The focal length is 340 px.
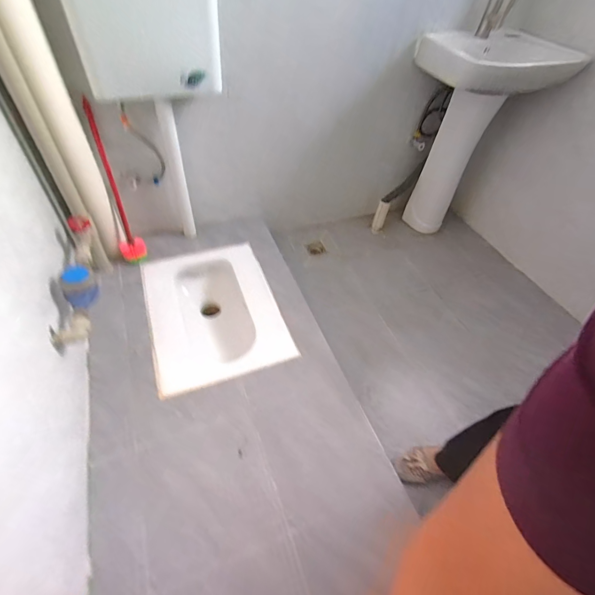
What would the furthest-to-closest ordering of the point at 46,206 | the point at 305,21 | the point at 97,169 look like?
the point at 305,21 > the point at 97,169 > the point at 46,206

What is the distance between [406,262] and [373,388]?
77.7cm

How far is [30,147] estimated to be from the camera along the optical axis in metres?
0.96

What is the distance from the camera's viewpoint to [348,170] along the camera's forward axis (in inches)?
70.25

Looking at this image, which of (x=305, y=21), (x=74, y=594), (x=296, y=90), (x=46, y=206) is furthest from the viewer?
(x=296, y=90)

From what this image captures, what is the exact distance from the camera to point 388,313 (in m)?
1.38

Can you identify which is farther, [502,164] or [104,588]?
[502,164]

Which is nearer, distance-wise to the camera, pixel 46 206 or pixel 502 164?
pixel 46 206

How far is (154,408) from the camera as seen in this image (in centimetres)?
92.8

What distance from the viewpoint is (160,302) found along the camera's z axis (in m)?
1.21

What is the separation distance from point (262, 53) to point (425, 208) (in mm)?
1035

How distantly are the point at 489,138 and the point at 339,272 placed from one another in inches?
33.21

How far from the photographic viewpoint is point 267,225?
1.62 metres

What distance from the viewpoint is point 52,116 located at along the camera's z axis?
978mm

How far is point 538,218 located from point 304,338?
136.3 centimetres

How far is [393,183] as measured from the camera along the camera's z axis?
185.2 cm

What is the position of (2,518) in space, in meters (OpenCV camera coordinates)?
(-0.438, 0.328, 0.502)

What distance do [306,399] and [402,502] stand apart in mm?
343

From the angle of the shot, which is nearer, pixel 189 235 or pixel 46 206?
pixel 46 206

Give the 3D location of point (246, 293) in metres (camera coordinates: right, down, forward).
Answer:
(-0.185, -0.015, 1.236)

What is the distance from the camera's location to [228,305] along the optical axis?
4.640 ft

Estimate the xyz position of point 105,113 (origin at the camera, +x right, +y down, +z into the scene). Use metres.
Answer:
(-0.618, -0.590, 1.067)

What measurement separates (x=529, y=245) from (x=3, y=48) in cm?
214.1
